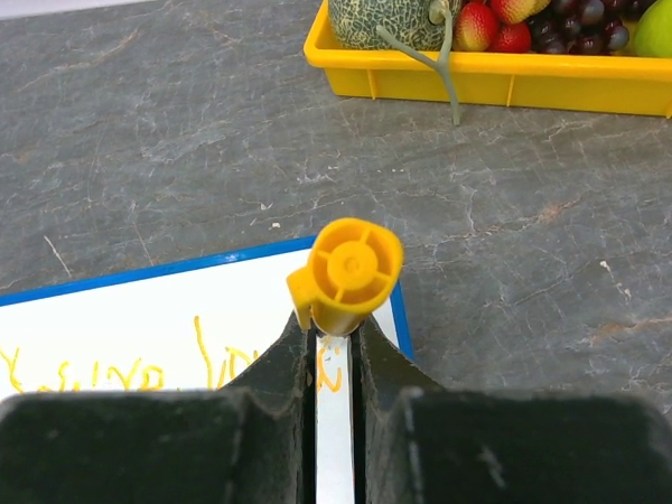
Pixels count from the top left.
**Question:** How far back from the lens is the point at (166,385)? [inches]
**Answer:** 9.3 in

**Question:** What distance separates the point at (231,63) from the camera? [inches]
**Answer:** 20.3 in

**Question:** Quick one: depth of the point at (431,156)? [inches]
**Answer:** 15.6 in

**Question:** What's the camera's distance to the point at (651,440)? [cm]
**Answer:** 3.2 cm

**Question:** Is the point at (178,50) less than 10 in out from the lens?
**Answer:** nope

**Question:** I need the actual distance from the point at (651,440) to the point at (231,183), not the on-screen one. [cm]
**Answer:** 43.0 cm

